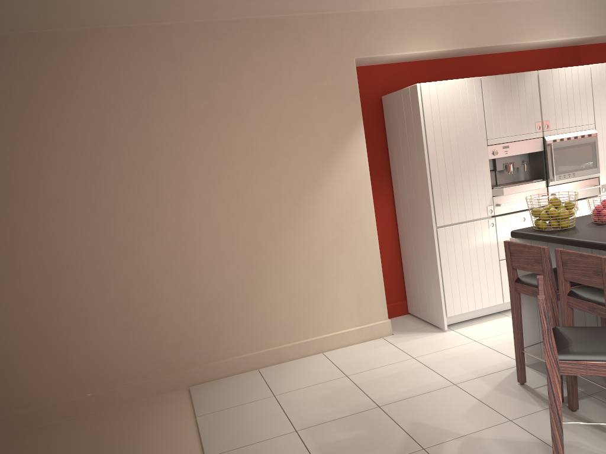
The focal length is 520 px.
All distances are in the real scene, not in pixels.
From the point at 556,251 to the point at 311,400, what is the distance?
6.54 feet

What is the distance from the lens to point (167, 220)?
4.34m

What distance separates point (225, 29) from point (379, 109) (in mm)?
1743

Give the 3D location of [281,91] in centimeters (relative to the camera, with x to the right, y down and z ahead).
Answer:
(-19, -114, 454)

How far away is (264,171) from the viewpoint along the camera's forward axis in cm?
455

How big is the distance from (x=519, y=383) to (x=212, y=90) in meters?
3.26

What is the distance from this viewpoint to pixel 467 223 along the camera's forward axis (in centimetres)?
483

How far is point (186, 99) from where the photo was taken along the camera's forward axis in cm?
432

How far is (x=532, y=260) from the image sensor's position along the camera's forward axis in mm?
3331

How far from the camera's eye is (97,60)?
13.4 feet

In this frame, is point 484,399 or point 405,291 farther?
point 405,291

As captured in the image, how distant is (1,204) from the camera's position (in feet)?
13.1

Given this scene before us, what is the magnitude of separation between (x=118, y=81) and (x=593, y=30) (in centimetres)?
475

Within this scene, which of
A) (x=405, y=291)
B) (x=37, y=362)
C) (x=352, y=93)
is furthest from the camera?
(x=405, y=291)

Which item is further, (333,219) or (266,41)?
(333,219)

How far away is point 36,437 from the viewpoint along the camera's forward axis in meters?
3.96

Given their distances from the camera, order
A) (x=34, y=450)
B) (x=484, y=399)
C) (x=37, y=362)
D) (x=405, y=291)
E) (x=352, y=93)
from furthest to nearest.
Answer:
(x=405, y=291)
(x=352, y=93)
(x=37, y=362)
(x=34, y=450)
(x=484, y=399)

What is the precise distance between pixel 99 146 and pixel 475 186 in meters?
3.28

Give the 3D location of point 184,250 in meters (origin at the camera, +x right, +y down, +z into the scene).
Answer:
(-0.99, 0.22, 4.40)

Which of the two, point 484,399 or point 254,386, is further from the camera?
point 254,386

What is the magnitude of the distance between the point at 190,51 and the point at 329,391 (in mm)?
2930

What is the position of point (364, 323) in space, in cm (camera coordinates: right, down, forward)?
(58, 94, 494)

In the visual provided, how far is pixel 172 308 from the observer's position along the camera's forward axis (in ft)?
14.5
